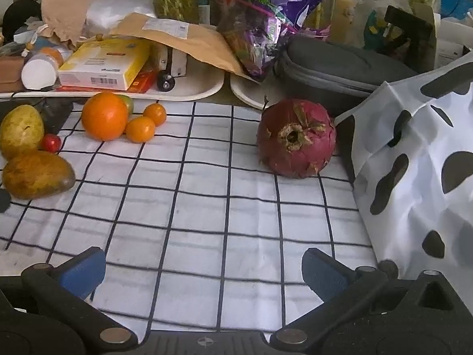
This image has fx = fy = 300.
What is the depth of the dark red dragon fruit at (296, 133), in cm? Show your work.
Real size ≈ 7.2 cm
Edges: (291, 177), (301, 99)
Apparent size = √((301 - 291)² + (177 - 99)²) = 79 px
Distance = focal length × real size / apparent size = 300 × 7.2 / 79 = 27.3 cm
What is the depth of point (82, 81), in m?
0.375
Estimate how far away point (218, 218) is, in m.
0.253
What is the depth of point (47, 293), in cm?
6.9
